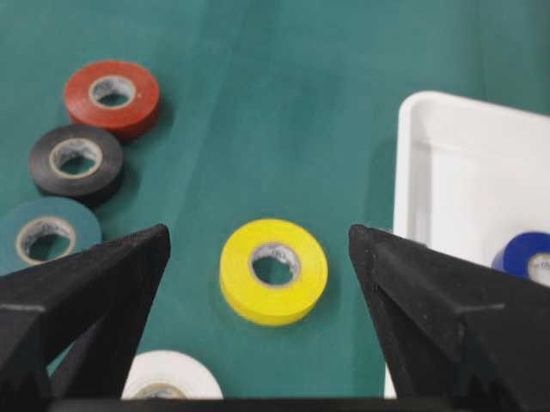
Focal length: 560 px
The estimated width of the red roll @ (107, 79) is 7.2 centimetres.
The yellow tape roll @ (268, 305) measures 7.1 centimetres across.
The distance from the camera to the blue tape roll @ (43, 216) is 36.7 centimetres.
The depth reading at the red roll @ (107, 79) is 43.2 centimetres.
